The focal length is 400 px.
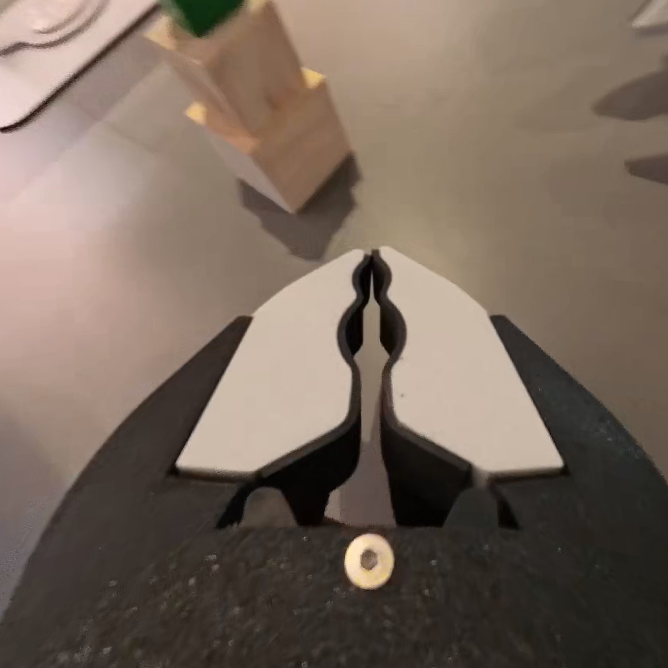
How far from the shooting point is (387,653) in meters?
0.05

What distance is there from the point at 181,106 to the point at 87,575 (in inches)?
11.61

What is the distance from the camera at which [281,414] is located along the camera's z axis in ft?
0.25

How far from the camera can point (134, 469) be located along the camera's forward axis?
70 millimetres

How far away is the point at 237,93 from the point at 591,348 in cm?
17.4

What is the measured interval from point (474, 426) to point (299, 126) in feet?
0.53

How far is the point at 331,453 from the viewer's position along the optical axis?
7.2cm

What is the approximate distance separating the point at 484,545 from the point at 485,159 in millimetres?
186

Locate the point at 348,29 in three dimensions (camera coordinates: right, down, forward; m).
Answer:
(0.011, -0.204, 0.244)

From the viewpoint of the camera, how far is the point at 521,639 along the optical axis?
46mm

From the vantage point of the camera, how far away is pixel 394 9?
0.24 meters

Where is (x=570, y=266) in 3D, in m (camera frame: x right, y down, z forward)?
(0.103, -0.030, 0.161)

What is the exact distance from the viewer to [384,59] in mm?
227

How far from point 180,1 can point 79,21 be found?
1.000ft

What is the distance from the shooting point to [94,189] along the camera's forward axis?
0.900 ft

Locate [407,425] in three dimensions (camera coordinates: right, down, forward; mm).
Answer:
(14, 15, 72)

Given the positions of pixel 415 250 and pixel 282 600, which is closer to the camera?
pixel 282 600

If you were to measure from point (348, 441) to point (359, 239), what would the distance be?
0.466 feet

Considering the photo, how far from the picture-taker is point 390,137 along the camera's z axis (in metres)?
0.21
